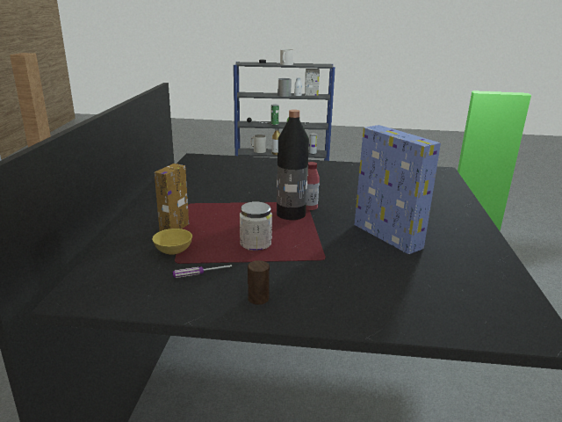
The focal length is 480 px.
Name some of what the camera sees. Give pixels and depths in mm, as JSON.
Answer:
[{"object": "box", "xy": [396, 186], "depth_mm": 1214}, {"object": "screwdriver", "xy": [193, 271], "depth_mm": 1107}, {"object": "cylinder", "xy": [258, 282], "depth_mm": 990}]

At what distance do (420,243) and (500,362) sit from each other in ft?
1.311

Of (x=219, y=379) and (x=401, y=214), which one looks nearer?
(x=401, y=214)

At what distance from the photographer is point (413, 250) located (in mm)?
1233

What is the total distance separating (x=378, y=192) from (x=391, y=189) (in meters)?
0.047

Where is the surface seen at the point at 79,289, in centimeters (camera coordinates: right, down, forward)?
(-44.3, 17.3, 105.1)

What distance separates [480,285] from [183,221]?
0.779m

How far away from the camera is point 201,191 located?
1598mm

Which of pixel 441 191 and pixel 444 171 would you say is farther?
pixel 444 171

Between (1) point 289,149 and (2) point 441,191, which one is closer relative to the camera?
(1) point 289,149

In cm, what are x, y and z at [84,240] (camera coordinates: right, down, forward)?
(-53.2, 8.0, 129.7)

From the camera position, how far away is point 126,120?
4.961ft

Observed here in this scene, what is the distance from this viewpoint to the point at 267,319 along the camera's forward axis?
968 millimetres

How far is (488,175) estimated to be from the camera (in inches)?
95.46

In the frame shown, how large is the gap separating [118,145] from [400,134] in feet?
2.769

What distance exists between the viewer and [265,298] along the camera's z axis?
3.327 feet

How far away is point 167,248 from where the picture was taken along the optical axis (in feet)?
3.814

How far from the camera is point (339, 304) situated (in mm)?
1021
